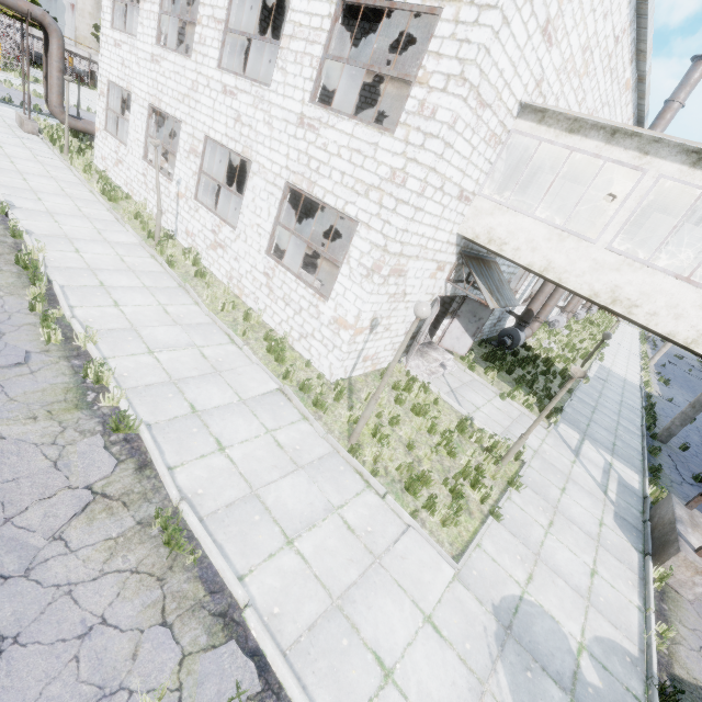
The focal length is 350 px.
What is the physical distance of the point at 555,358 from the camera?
19.7 m

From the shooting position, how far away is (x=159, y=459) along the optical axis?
213 inches

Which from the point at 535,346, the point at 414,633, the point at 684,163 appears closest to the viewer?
the point at 414,633

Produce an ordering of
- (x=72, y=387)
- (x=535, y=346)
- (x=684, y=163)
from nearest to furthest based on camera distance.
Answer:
(x=72, y=387) < (x=684, y=163) < (x=535, y=346)

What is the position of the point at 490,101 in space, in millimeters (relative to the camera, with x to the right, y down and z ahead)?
(2831, -5052, 7105)

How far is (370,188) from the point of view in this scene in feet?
25.7

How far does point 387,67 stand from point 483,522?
65.9 ft

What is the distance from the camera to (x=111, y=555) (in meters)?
4.25

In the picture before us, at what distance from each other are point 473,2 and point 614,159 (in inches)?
159

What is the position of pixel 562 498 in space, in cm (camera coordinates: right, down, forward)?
(539, 376, 895)

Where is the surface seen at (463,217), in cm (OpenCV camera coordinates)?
(293, -348, 916)

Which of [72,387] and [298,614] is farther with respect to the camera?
[72,387]

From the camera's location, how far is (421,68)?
6773 mm

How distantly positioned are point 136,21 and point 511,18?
18400 mm

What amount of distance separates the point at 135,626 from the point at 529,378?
16.0 m

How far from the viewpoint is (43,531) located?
418 cm

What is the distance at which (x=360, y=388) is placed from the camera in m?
9.62

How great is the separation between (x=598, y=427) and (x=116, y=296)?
17308 mm

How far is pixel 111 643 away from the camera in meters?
3.62

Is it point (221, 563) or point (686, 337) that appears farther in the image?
point (686, 337)

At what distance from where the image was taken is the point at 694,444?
17.2 meters

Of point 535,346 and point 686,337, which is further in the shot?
point 535,346

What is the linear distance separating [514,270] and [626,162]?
833 cm
